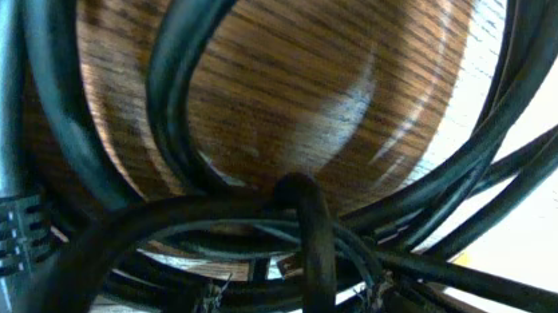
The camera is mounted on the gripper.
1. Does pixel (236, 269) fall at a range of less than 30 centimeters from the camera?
Yes
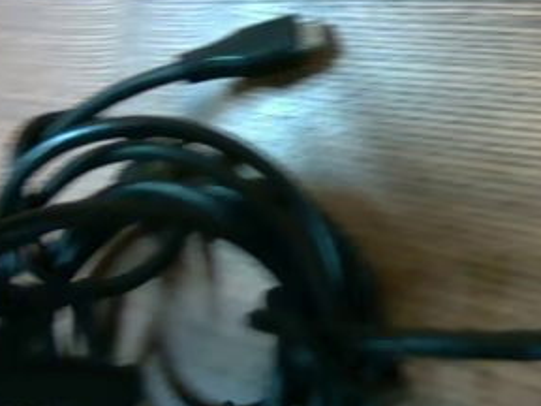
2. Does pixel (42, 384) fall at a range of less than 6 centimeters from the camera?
No
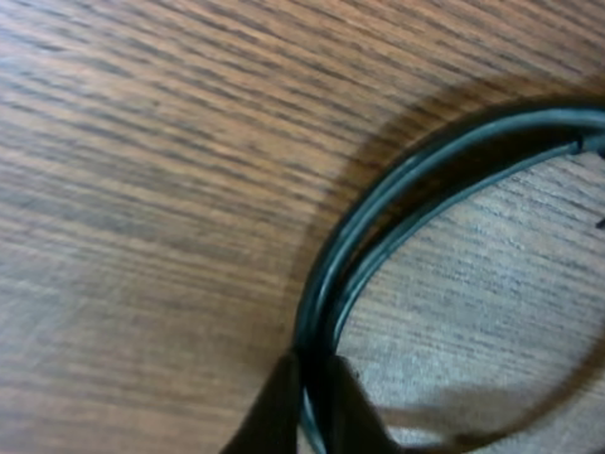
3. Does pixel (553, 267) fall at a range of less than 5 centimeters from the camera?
No
